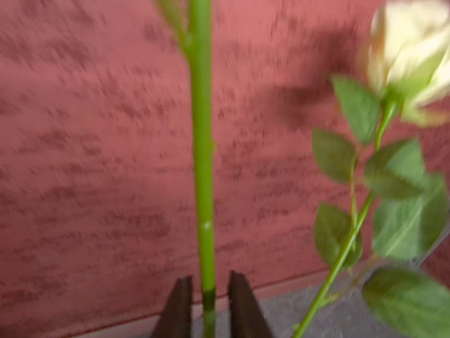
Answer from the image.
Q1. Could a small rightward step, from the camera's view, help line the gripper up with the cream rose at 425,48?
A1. yes

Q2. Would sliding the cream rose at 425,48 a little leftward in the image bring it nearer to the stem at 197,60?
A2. yes

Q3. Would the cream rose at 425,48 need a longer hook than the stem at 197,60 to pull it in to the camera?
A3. yes

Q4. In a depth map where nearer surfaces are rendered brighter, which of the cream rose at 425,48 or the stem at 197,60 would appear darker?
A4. the cream rose

